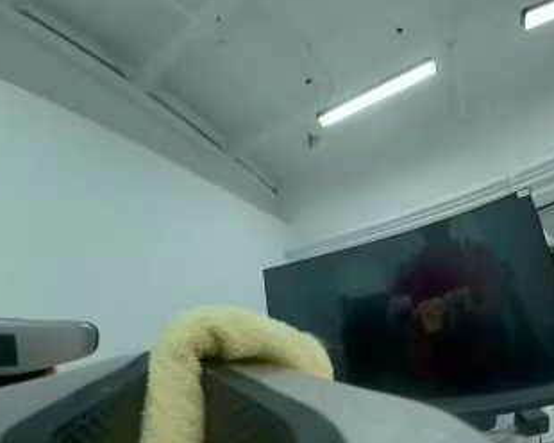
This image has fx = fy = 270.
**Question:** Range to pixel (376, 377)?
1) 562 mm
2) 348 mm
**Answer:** 1

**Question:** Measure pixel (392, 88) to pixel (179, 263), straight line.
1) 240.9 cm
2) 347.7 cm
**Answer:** 1

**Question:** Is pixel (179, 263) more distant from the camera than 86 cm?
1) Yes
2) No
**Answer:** 1

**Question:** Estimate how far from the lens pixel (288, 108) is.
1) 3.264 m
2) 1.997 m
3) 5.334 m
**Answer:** 1

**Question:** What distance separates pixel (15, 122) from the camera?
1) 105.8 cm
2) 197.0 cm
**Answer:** 1

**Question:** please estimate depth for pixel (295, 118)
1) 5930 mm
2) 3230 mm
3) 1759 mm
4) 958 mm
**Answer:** 2

